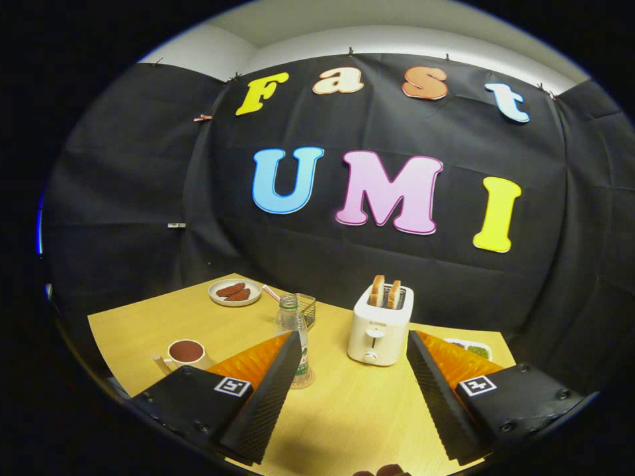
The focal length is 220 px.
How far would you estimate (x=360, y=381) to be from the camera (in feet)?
1.158

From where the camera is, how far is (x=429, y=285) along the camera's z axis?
0.652 metres

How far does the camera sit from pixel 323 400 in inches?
11.55

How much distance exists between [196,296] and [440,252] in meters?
0.887

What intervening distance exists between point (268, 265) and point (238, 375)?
84.3 cm

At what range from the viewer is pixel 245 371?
0.284 ft

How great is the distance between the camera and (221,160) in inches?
38.68

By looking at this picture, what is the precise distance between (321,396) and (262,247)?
70.8 cm

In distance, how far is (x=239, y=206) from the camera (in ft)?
3.090

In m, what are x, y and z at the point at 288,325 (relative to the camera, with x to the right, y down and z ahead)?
(-0.053, 0.161, 0.324)

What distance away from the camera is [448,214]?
2.014 feet

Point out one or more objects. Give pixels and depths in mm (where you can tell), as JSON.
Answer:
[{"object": "white cup", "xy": [185, 354]}, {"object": "clear plastic bottle", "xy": [293, 324]}, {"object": "wooden table", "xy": [351, 410]}, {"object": "pale round coaster", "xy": [307, 383], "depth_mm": 341}, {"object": "white toaster", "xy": [381, 324], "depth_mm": 384}]

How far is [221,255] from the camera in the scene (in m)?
1.030

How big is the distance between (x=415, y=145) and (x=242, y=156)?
754 mm

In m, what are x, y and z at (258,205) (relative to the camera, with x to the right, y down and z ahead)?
(-0.252, -0.159, 0.892)

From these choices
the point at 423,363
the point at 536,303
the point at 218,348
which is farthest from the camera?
the point at 536,303

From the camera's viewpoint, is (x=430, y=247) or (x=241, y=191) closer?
(x=430, y=247)
